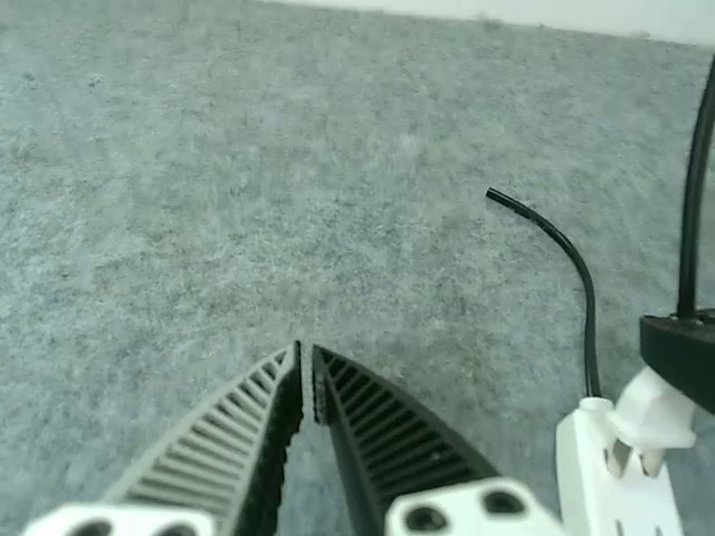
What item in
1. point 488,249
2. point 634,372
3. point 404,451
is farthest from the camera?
point 488,249

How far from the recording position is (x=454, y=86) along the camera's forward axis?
32.0 centimetres

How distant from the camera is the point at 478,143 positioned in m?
0.285

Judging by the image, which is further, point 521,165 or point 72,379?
point 521,165

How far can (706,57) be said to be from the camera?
1.234ft

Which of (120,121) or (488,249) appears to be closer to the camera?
(488,249)

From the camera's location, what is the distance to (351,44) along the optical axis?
0.341 m

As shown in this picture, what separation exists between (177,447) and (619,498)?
134mm

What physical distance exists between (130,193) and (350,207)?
10.3 centimetres

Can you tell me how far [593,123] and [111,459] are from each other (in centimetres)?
30.6

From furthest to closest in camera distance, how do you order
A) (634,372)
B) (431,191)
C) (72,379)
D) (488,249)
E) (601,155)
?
(601,155), (431,191), (488,249), (634,372), (72,379)

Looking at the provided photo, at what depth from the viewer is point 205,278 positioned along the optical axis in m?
0.211

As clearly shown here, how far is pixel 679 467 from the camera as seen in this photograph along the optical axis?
0.180 metres

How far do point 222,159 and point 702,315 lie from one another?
0.213 m

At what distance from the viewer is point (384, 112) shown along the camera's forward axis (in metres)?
0.296

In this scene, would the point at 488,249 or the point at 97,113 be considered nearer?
the point at 488,249

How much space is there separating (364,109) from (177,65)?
4.62 inches

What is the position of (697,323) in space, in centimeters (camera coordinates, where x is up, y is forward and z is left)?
(-1.5, 14.0, -9.5)

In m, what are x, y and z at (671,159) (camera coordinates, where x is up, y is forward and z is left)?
(0.063, 0.293, -0.183)

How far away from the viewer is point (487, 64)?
0.340m

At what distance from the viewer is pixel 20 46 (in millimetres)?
305

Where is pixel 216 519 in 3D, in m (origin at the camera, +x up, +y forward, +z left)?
(-0.037, 0.074, 0.020)

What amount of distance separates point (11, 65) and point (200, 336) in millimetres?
224
